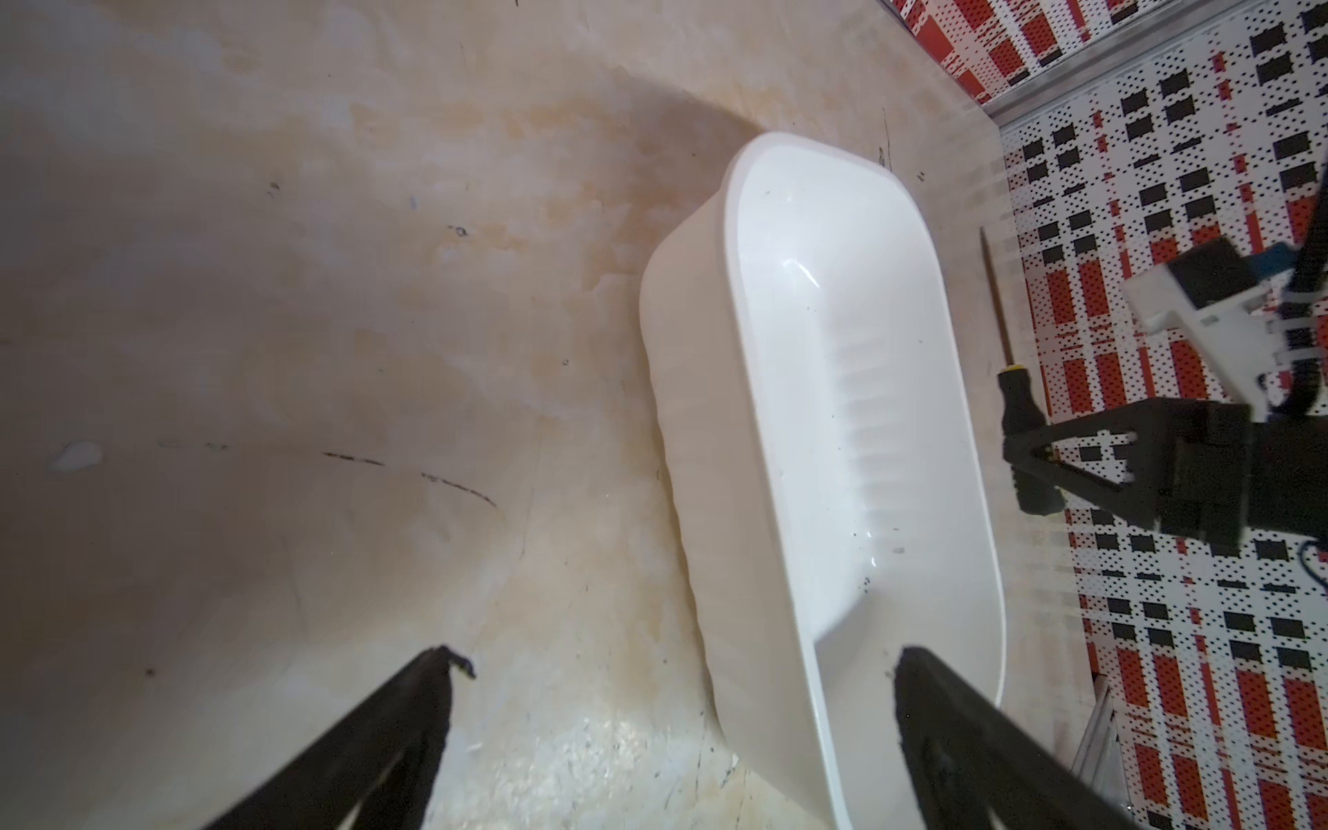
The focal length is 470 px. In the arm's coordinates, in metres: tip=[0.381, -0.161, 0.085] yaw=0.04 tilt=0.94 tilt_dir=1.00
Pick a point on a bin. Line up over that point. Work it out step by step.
Bin: at (689, 402)
Spot straight below the gripper: (519, 621)
Error right in the picture: about 0.042 m
Error up in the picture: about 0.070 m
Picture right, in the arm's axes = (cos(yaw), sin(yaw)) = (cos(0.04), sin(0.04)) = (0.999, 0.040)
Picture up, in the arm's axes = (-sin(yaw), cos(yaw)) = (-0.040, 0.999)
Move = error right * picture right + error up * picture up = 0.042 * (0.999, 0.040) + 0.070 * (-0.040, 0.999) = (0.039, 0.072) m
New position = tip + move = (0.381, -0.161) + (0.039, 0.072) = (0.420, -0.089) m
Distance to move = sqrt(0.039^2 + 0.072^2) = 0.082 m
Lined up already (within 0.02 m)? 0.082 >= 0.02, so no
